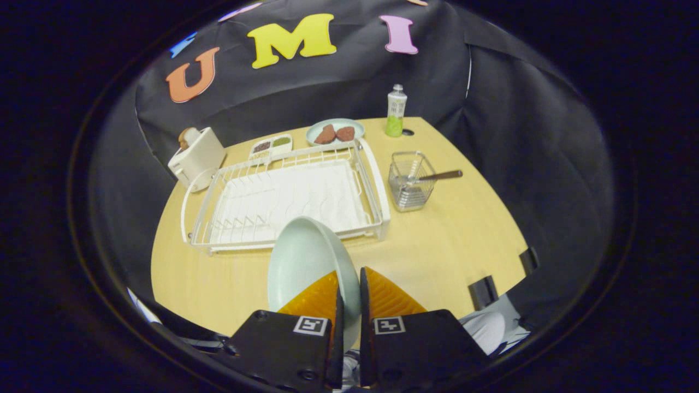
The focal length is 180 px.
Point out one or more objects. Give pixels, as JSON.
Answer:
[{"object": "dish rack", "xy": [381, 201]}, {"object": "pale plate", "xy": [303, 262]}]

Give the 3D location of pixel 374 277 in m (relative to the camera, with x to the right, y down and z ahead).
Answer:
(0.015, 0.066, 0.122)

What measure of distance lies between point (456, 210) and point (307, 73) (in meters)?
0.764

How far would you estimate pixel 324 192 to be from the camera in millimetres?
391

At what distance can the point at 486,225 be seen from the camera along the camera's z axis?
303 millimetres

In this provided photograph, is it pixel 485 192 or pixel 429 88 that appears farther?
pixel 429 88

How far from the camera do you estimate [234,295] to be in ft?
0.731

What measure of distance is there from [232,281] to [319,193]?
0.295 metres

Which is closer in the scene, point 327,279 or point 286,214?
point 327,279

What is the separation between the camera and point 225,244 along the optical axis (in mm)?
244

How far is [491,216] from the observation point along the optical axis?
1.039ft

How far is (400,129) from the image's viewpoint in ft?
1.793

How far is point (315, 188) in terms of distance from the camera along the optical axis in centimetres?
40.1

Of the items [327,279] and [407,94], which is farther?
[407,94]

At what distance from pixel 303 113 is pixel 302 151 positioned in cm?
39.4

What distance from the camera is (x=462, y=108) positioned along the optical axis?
0.752 m

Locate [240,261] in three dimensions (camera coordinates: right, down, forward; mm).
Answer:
(-231, 139, 279)

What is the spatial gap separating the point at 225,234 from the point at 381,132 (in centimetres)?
61.2
